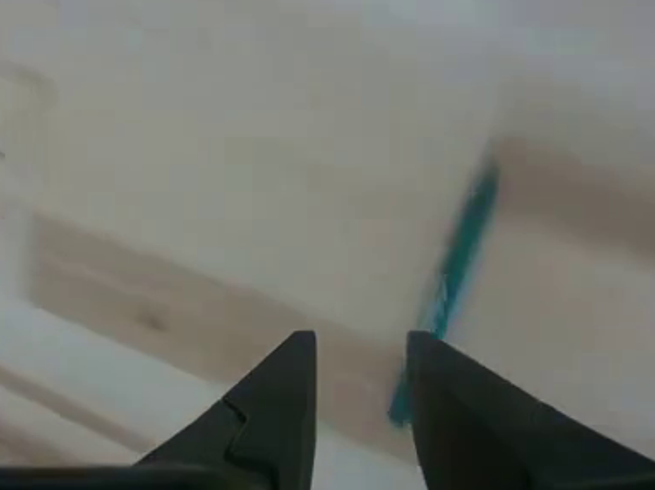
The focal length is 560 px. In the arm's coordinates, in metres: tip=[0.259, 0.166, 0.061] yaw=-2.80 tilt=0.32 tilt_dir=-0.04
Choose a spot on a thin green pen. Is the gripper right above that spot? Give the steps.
Thin green pen: pixel (448, 290)
Spot straight below the gripper: (412, 262)
Error right in the image: about 0.011 m
Error up in the image: about -0.008 m
Image right, in the arm's axes = (cos(yaw), sin(yaw)) = (cos(-2.80), sin(-2.80)) = (-0.942, -0.335)
Image up, in the arm's axes = (-sin(yaw), cos(yaw)) = (0.335, -0.942)
Move = error right * image right + error up * image up = 0.011 * (-0.942, -0.335) + (-0.008) * (0.335, -0.942) = (-0.013, 0.004) m
Target = tip + move = (0.259, 0.166) + (-0.013, 0.004) = (0.246, 0.170) m
Length of the move = sqrt((-0.013)^2 + 0.004^2) = 0.014 m
Lined up (within 0.02 m)? 0.014 < 0.02, so yes
